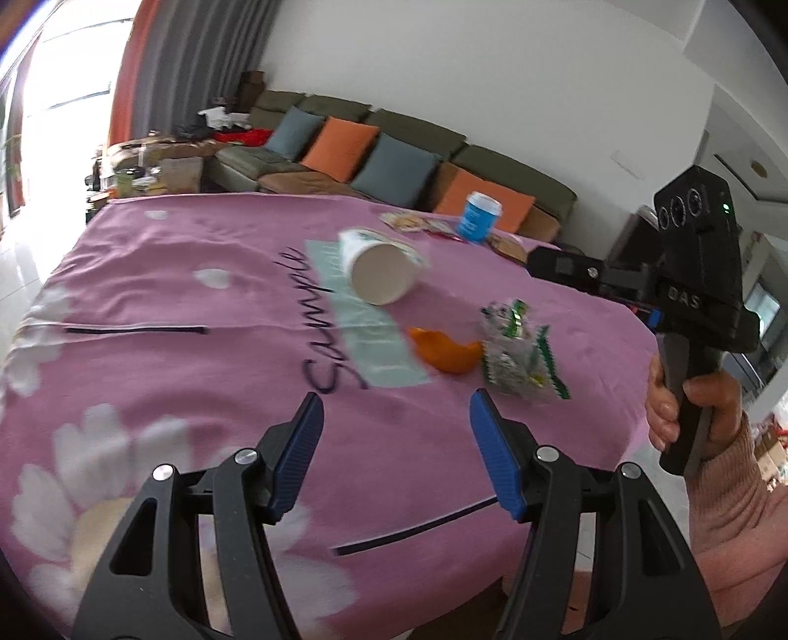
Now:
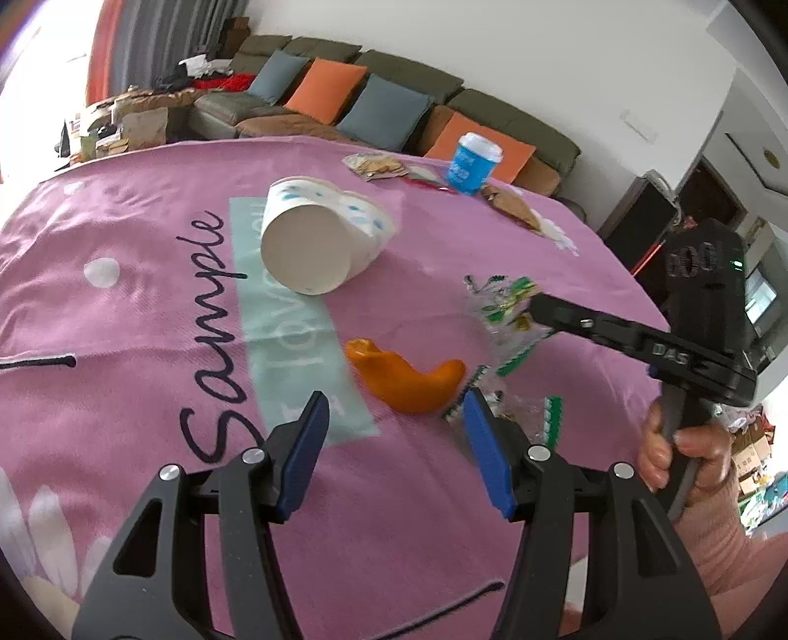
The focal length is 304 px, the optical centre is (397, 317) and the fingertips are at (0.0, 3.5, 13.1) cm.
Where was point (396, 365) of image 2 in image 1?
[443, 338]
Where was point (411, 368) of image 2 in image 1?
[453, 342]
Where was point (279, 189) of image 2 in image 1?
[350, 234]
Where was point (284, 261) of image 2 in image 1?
[366, 280]
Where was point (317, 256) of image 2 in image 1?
[386, 278]
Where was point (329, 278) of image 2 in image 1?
[391, 294]
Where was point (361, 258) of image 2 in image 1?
[409, 284]
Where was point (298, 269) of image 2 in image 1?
[374, 286]
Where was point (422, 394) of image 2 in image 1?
[460, 357]
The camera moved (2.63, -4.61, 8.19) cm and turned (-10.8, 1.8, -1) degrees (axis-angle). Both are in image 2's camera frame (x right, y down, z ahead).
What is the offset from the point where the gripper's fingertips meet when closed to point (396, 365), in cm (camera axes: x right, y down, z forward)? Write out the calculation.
In image 1: (443, 338)
Lens distortion: small
Corrected for the turn = (443, 338) rotated by (10.8, -1.8, 1) degrees = (434, 281)
Parallax in y = 281 - 365 = -84 px
Pixels from centre = 281 - 317 = -36 px
Depth = (focal length · move down - pixels from centre · move ahead) / parallax = (304 · (-4.61) - (-36) · 8.19) / (-84) = (-1401.44 - (-294.84)) / (-84) = -1106.6 / (-84) = 13.2 cm
Right of the camera = (x - centre x) · depth / focal length = (396 - 397) · 13.2 / 304 = 0.0 cm
Down from the camera = (y - centre y) · depth / focal length = (365 - 317) · 13.2 / 304 = 2.1 cm
From the fingertips = (right, down, depth) - fingertips = (0.0, 2.1, 13.2) - (0.0, 3.5, 13.1) = (0.0, -1.4, 0.1) cm
Is that point where the fingertips would close? maybe
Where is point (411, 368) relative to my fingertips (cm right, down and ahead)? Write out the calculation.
In image 1: (453, 342)
Lens distortion: small
Corrected for the turn = (453, 342) rotated by (10.8, -1.8, 1) degrees = (443, 285)
Parallax in y = 285 - 368 = -83 px
Pixels from centre = 285 - 317 = -32 px
Depth = (focal length · move down - pixels from centre · move ahead) / parallax = (304 · (-4.61) - (-32) · 8.19) / (-83) = (-1401.44 - (-262.08)) / (-83) = -1139.36 / (-83) = 13.7 cm
Right of the camera = (x - centre x) · depth / focal length = (411 - 397) · 13.7 / 304 = 0.6 cm
Down from the camera = (y - centre y) · depth / focal length = (368 - 317) · 13.7 / 304 = 2.3 cm
From the fingertips = (right, down, depth) - fingertips = (0.6, 2.3, 13.7) - (0.0, 3.5, 13.1) = (0.6, -1.2, 0.6) cm
Is that point where the fingertips would close? maybe
